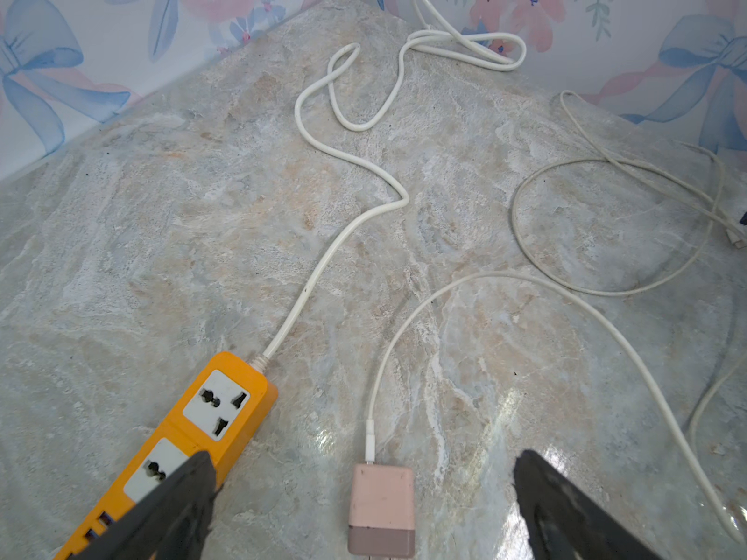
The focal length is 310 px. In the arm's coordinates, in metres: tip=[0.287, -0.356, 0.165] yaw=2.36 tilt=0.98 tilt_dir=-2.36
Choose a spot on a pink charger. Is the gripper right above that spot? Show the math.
Pink charger: pixel (381, 504)
Where the gripper would land: (366, 469)
Gap right in the picture ≈ 0.010 m
Gap up in the picture ≈ -0.018 m
Picture right, in the arm's axes = (cos(yaw), sin(yaw)) = (cos(2.36), sin(2.36)) = (-0.710, 0.704)
Picture up, in the arm's axes = (-sin(yaw), cos(yaw)) = (-0.704, -0.710)
Move = gap right × picture right + gap up × picture up = 0.010 × (-0.710, 0.704) + (-0.018) × (-0.704, -0.710) = (0.006, 0.020) m
Target = tip + move = (0.287, -0.356) + (0.006, 0.020) = (0.293, -0.336) m
Distance to move = √(0.006² + 0.020²) = 0.021 m
Lined up (within 0.02 m)? 0.021 ≥ 0.02, so no
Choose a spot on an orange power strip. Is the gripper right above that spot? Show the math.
Orange power strip: pixel (214, 421)
Where the gripper would land: (366, 469)
Gap right in the picture ≈ -0.103 m
Gap up in the picture ≈ 0.027 m
Picture right, in the arm's axes = (cos(yaw), sin(yaw)) = (cos(2.36), sin(2.36)) = (-0.710, 0.704)
Picture up, in the arm's axes = (-sin(yaw), cos(yaw)) = (-0.704, -0.710)
Move = gap right × picture right + gap up × picture up = -0.103 × (-0.710, 0.704) + 0.027 × (-0.704, -0.710) = (0.054, -0.092) m
Target = tip + move = (0.287, -0.356) + (0.054, -0.092) = (0.341, -0.448) m
Distance to move = √(0.054² + (-0.092)²) = 0.107 m
Lined up (within 0.02 m)? 0.107 ≥ 0.02, so no
